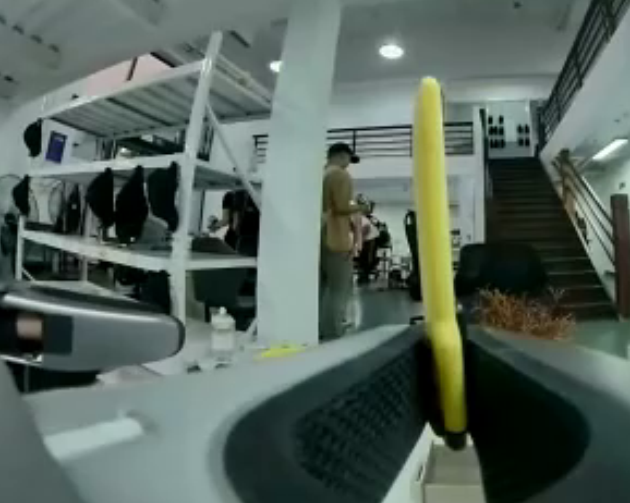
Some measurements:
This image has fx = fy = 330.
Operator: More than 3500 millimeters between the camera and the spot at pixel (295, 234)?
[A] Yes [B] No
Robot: B
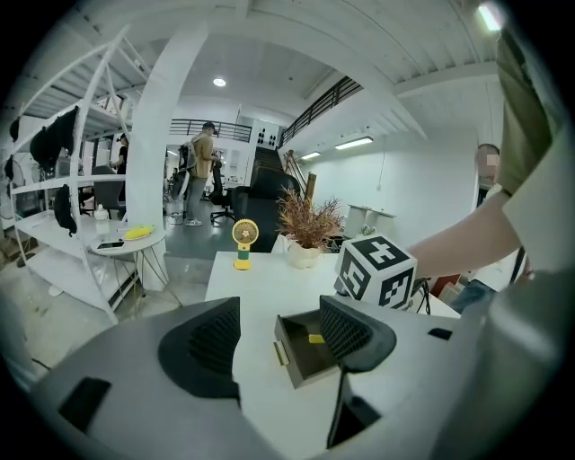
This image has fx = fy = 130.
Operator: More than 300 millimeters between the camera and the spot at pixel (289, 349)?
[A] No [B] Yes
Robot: A
